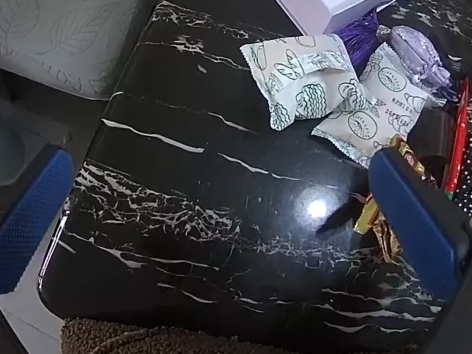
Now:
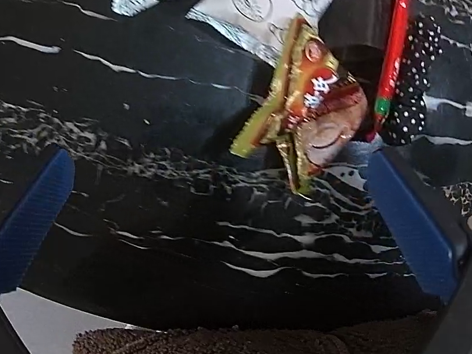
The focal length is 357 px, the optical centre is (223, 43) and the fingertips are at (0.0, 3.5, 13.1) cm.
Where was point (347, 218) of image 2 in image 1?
[414, 285]
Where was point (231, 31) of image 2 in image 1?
[344, 145]
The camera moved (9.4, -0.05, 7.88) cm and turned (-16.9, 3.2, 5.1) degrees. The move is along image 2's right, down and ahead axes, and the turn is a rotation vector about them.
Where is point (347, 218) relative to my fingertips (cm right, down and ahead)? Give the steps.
Match in image 1: (414, 285)
Lens distortion: too large to triangulate
Estimated depth ≈ 24.2 cm
Right of the camera ≈ 9.6 cm
Down from the camera ≈ 13.6 cm
Offset = (right, down, depth) - fingertips = (9.6, 13.6, 24.2) - (0.0, 3.5, 13.1) = (9.6, 10.1, 11.1) cm
Between the fingers? no
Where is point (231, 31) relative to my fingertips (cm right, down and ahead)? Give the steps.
Match in image 1: (344, 145)
Lens distortion: too large to triangulate
Estimated depth ≈ 25.7 cm
Right of the camera = (x - centre x) × depth / focal length = (231 - 223) × 25.7 / 357 = 0.6 cm
Down from the camera = (y - centre y) × depth / focal length = (31 - 43) × 25.7 / 357 = -0.9 cm
Offset = (right, down, depth) - fingertips = (0.6, -0.9, 25.7) - (0.0, 3.5, 13.1) = (0.6, -4.4, 12.6) cm
Between the fingers? no
